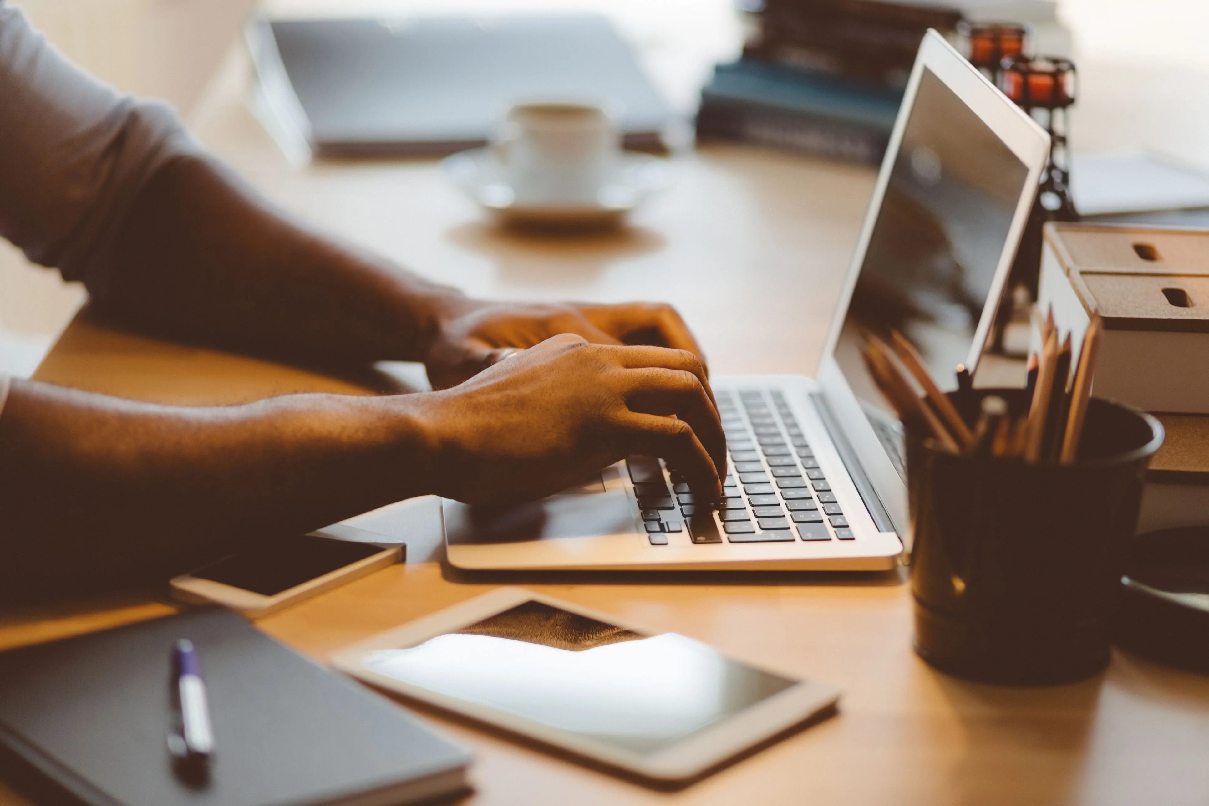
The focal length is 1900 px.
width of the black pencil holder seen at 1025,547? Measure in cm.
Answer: around 9.1 centimetres
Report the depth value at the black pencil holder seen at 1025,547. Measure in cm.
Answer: around 72.8 centimetres
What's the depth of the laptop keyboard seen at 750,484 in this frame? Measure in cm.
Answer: around 90.5 centimetres
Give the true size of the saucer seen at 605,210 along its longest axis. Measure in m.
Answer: around 0.163 metres
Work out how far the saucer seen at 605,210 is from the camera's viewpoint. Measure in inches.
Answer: around 54.6 inches
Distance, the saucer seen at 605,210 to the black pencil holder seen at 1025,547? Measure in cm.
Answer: around 70.5 centimetres
